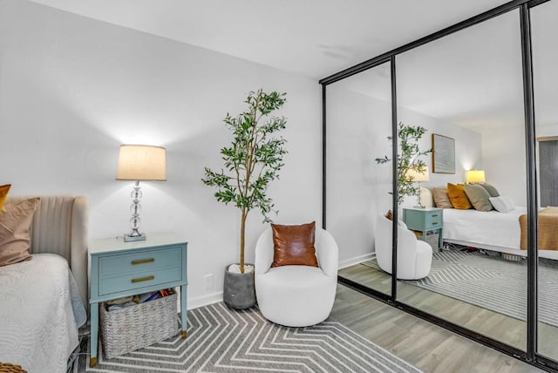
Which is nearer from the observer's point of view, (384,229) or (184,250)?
(184,250)

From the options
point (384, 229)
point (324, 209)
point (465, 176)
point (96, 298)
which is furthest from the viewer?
point (324, 209)

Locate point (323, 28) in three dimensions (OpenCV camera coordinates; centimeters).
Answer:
(37, -133, 235)

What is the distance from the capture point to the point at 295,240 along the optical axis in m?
2.63

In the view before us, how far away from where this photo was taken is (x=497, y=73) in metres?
2.00

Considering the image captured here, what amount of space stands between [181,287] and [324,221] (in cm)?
195

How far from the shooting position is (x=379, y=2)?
2004 millimetres

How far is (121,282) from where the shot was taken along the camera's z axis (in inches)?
74.0

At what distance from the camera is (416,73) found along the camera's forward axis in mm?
2543

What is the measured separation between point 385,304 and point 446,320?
0.55 m

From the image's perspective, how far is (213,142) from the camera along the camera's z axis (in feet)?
9.00

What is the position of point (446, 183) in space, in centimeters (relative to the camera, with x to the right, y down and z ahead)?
(139, -3, 232)

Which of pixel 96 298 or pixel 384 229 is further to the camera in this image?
pixel 384 229

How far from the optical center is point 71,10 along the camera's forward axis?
2.09 m

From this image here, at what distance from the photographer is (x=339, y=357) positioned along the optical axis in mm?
1884

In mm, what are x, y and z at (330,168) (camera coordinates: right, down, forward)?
(643, -221, 3465)

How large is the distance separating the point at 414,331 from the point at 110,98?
3.06 m

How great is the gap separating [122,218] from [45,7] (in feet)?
5.39

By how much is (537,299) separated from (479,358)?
1.77ft

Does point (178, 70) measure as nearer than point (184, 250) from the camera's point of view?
No

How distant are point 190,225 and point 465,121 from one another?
8.20 ft

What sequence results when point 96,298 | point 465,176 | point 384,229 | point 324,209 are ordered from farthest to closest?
point 324,209
point 384,229
point 465,176
point 96,298

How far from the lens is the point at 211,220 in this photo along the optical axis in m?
2.73
